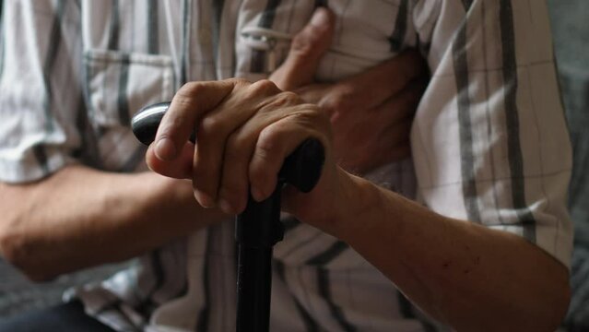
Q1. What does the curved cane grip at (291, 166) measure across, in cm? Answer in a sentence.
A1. A gripper closing on the curved cane grip at (291, 166) needs an opening of about 2.7 cm.

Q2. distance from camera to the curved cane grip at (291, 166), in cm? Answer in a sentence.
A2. The curved cane grip at (291, 166) appears at a camera distance of 71.8 cm.

